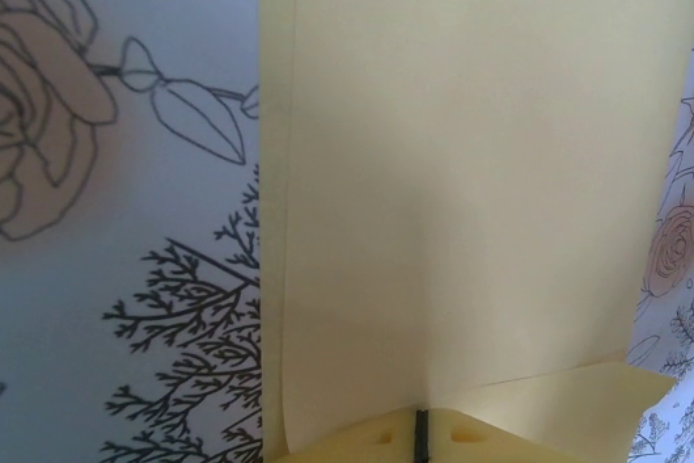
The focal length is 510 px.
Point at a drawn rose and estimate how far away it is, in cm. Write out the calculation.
Position in the image: (677, 236)
Edges: (652, 296), (691, 206)
Apparent size = sqrt((691 - 652)^2 + (296 - 206)^2) = 98 px
Actual size: about 2.6 cm
Distance = focal length * actual size / apparent size = 510 * 2.6 / 98 = 13.5 cm
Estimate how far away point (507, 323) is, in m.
0.101
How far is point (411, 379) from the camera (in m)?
0.090
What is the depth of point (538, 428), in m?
0.121
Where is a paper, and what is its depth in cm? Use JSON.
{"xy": [486, 79], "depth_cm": 7.9}
